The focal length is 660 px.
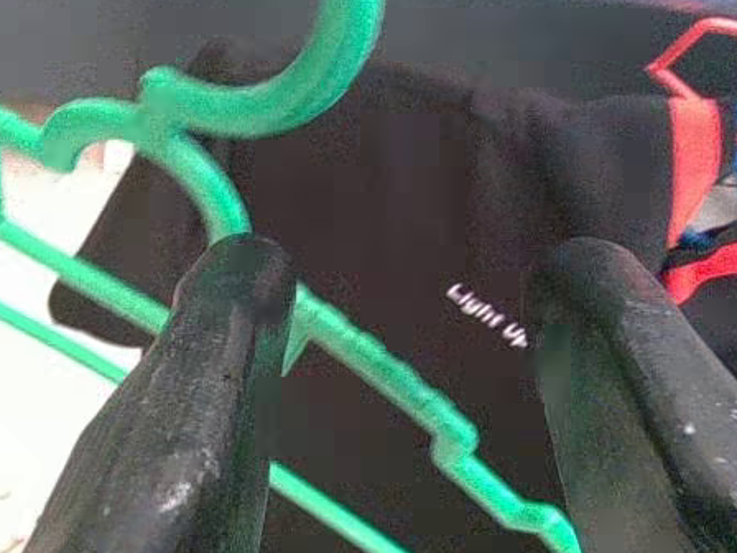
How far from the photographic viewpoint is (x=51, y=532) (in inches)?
2.20

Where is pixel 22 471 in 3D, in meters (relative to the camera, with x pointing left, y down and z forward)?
(0.409, 0.231, 0.787)

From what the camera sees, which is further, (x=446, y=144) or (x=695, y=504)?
(x=446, y=144)

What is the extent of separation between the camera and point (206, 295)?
7.8 cm

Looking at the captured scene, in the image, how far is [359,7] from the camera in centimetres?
8.2

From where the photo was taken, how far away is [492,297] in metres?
0.29

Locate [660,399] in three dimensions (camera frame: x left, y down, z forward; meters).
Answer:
(-0.028, 0.012, 0.065)

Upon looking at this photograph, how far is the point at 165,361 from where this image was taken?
6.7 cm

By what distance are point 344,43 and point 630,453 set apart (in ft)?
0.19

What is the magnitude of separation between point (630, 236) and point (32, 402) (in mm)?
802

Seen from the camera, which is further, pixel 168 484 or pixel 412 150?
pixel 412 150

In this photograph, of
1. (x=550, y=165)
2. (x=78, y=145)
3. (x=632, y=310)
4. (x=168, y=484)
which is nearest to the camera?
(x=168, y=484)

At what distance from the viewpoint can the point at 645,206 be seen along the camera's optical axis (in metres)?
0.24

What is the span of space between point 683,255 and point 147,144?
7.90 inches

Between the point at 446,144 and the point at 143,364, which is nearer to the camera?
the point at 143,364

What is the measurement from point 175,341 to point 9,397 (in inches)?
34.63

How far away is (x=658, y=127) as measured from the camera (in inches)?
8.96

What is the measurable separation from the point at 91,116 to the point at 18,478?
788 mm

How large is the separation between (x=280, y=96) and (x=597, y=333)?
0.05 meters

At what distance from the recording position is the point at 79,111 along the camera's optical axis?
133 millimetres

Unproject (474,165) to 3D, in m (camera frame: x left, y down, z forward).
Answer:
(-0.041, -0.043, 0.256)

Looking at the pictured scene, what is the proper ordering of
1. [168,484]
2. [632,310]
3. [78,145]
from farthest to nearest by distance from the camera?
[78,145] → [632,310] → [168,484]

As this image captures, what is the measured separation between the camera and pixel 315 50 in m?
0.09
